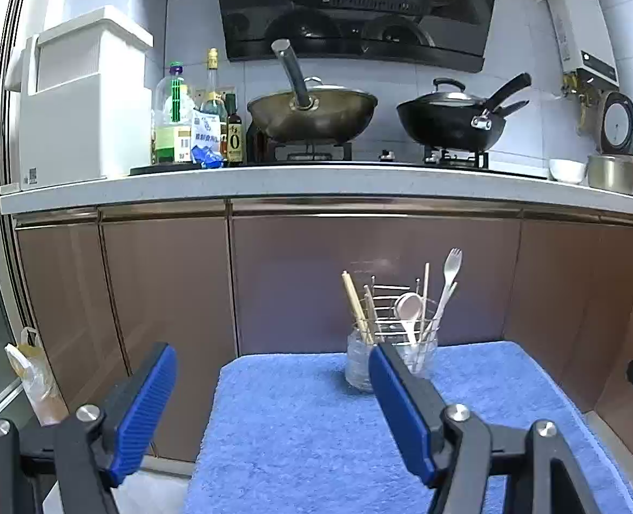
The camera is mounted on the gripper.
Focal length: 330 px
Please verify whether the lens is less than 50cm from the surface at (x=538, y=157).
no

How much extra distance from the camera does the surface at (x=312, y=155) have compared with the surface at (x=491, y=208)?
28.3cm

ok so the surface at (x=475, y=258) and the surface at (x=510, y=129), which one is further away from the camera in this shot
the surface at (x=510, y=129)

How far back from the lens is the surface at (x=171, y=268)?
55.6cm

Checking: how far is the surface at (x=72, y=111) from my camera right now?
45.8cm

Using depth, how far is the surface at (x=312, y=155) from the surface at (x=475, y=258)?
48.4cm

